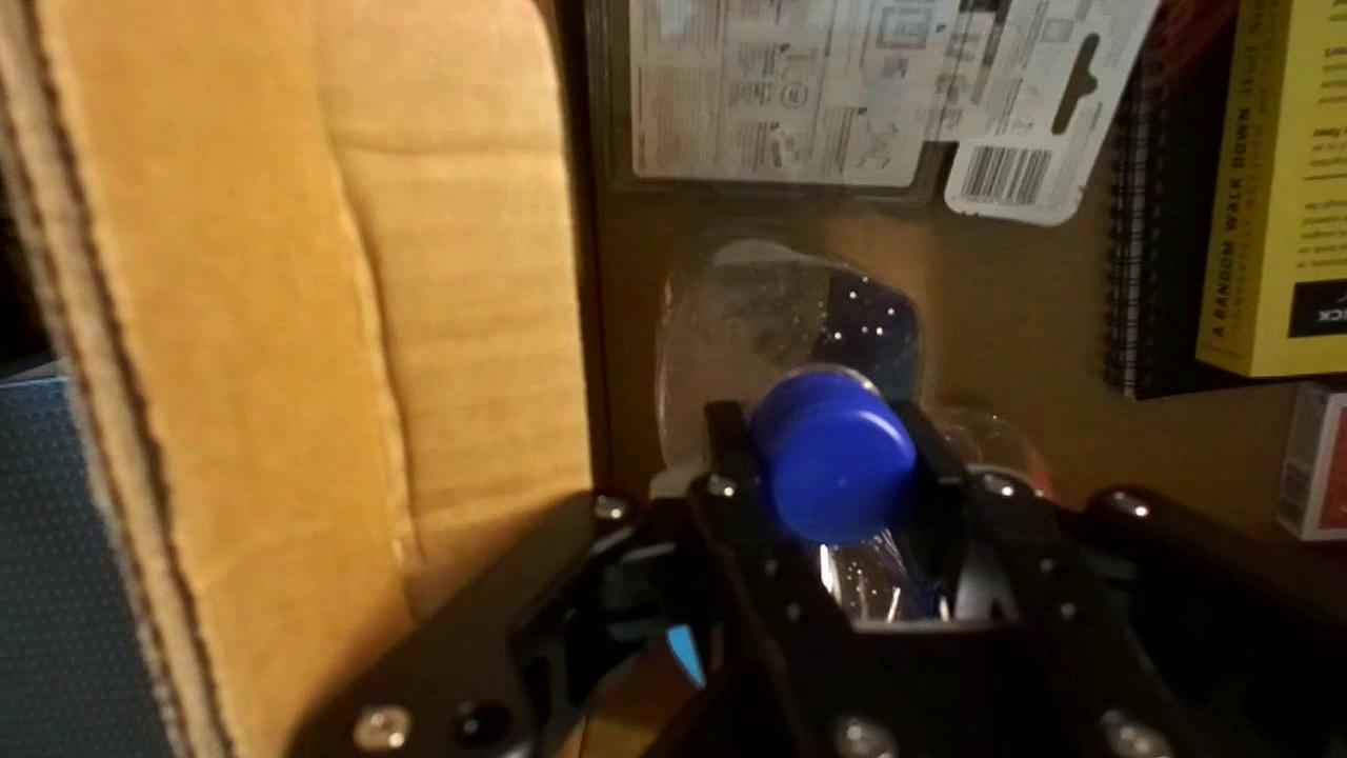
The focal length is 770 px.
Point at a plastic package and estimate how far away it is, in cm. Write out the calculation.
Position in the image: (779, 96)
Endpoints: (590, 102), (929, 102)
Size in pixels = 929 − 590 = 339 px
Real size ≈ 11.7 cm
Distance = focal length × real size ÷ size in pixels = 770 × 11.7 ÷ 339 = 26.6 cm
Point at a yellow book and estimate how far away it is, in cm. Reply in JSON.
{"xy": [1283, 191], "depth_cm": 25.9}
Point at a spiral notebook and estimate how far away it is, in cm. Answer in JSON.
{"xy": [1148, 242], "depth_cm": 29.4}
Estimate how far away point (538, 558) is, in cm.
10.7
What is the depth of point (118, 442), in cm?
6.2
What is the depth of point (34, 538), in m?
1.27
